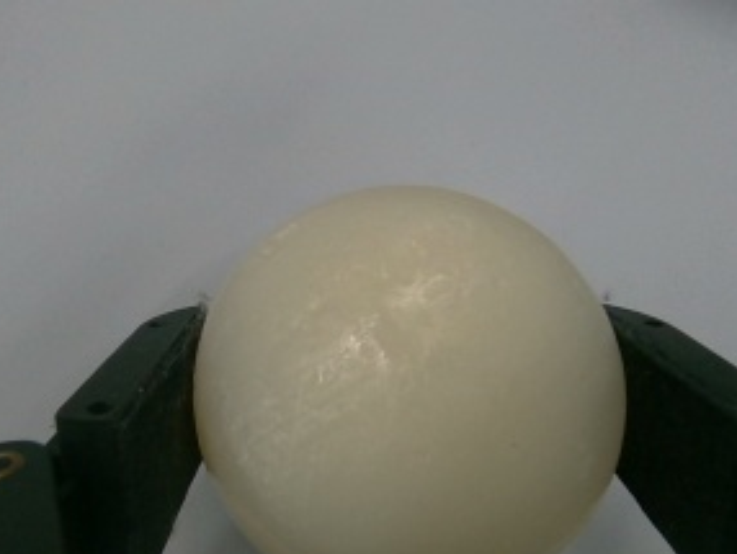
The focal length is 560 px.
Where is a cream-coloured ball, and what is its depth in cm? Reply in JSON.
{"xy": [411, 380], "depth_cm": 7.1}
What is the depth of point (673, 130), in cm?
15.4
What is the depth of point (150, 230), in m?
0.14
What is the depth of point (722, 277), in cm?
13.6
